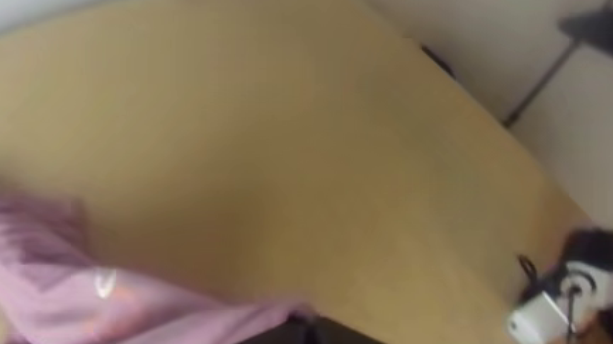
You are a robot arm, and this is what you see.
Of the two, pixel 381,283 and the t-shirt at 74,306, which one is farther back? Pixel 381,283
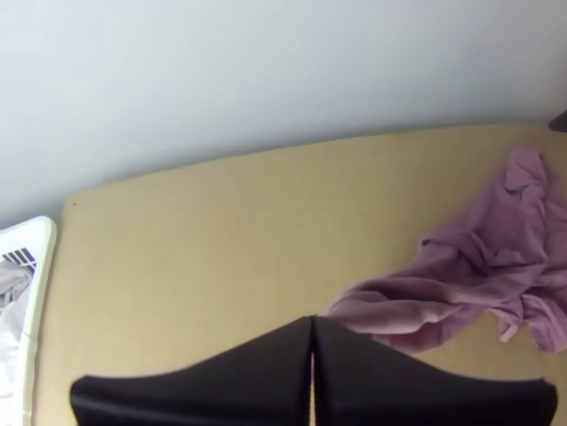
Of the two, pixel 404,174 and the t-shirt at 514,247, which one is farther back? Pixel 404,174
